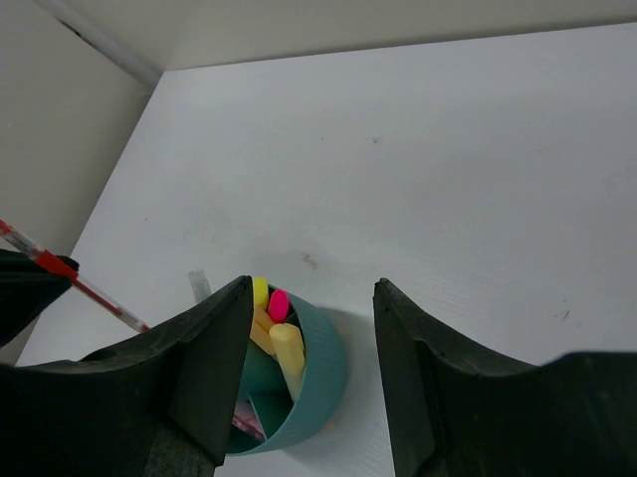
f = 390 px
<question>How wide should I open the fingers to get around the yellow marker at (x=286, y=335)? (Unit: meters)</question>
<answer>Approximately 0.020 meters.</answer>
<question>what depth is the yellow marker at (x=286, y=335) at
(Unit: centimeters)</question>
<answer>About 29.6 centimeters from the camera.</answer>
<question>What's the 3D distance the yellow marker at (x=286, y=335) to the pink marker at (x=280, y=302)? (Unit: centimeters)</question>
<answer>Around 3.6 centimeters.</answer>
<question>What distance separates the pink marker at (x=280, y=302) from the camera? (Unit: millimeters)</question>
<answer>The camera is 326 millimeters from the pink marker at (x=280, y=302).</answer>
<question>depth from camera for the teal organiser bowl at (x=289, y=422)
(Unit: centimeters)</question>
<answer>Somewhere near 30.4 centimeters.</answer>
